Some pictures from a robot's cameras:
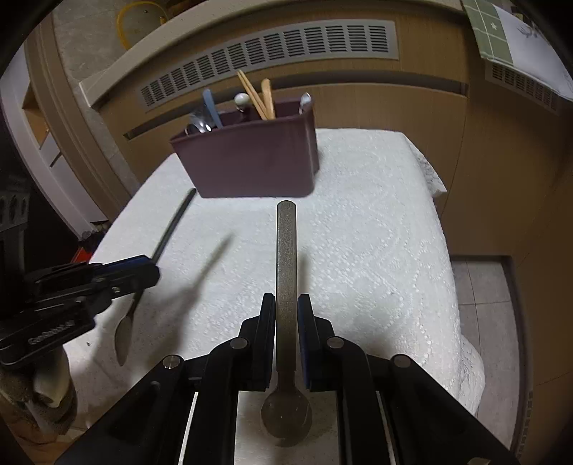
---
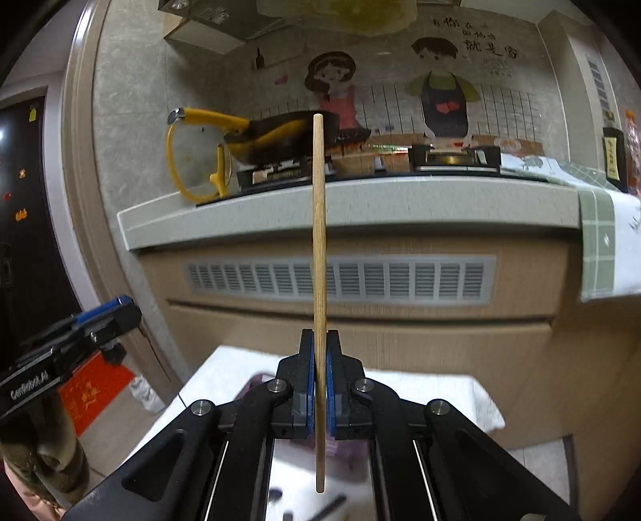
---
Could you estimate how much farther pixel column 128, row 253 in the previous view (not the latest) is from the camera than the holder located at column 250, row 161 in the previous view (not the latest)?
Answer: Looks like 38 mm.
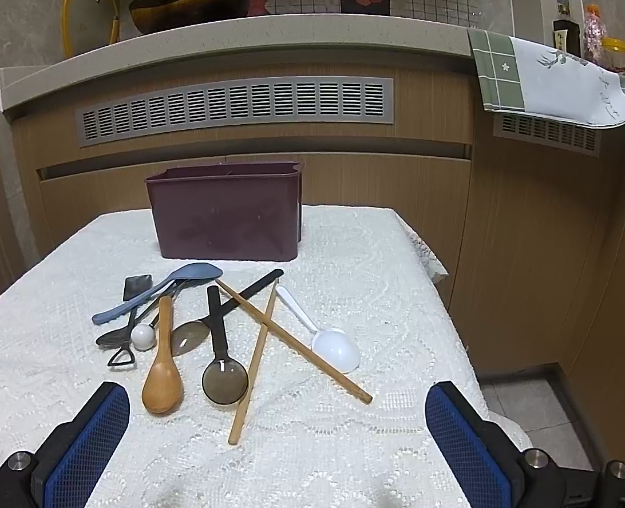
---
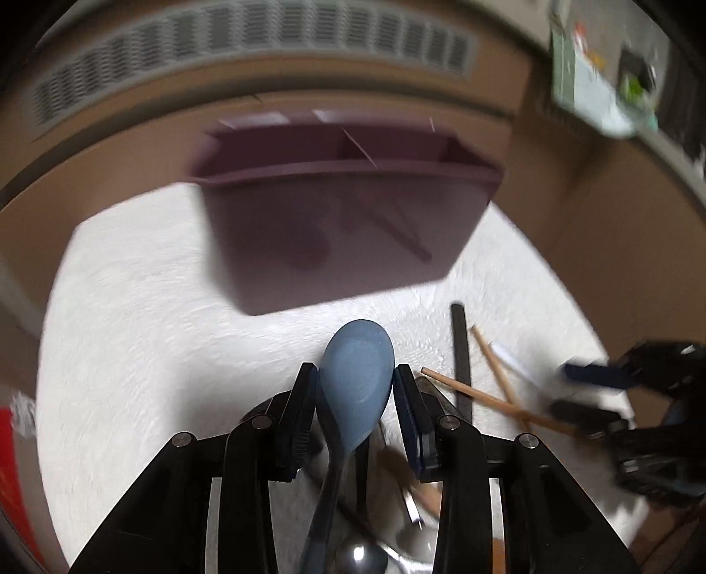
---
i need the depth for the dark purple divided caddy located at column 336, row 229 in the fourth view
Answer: Maybe 146 mm.
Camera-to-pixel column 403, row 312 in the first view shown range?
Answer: Somewhere near 152 mm.
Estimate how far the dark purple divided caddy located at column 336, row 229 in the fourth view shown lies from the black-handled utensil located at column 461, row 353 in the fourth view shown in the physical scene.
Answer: roughly 124 mm
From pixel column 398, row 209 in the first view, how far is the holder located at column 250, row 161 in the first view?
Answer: About 177 mm apart.
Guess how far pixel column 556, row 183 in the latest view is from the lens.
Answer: I'd estimate 543 mm.
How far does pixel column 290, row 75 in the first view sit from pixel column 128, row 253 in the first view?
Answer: roughly 419 mm
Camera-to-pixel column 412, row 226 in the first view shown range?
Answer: 203 mm.
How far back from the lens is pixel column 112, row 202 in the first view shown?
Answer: Pixel column 112, row 202 in the first view shown sits about 540 mm away.
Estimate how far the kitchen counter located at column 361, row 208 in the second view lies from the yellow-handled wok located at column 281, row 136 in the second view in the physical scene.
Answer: That's roughly 310 mm.
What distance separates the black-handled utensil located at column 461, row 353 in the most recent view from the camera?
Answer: It's roughly 184 mm from the lens.
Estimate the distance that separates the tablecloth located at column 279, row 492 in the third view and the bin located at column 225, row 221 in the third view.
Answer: Roughly 304 mm.
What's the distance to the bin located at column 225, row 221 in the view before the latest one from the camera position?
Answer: 397 mm or so.
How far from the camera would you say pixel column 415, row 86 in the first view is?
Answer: Depth: 278 mm.
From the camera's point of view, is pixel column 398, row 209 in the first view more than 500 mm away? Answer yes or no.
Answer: No.
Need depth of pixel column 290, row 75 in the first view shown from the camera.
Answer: 326 mm.
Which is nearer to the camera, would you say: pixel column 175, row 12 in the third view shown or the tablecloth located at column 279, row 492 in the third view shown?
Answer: I'd say the tablecloth located at column 279, row 492 in the third view shown.
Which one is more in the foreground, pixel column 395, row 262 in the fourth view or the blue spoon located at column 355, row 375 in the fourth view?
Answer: It looks like the blue spoon located at column 355, row 375 in the fourth view is nearer.
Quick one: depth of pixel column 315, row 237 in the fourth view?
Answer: That's 146 mm.
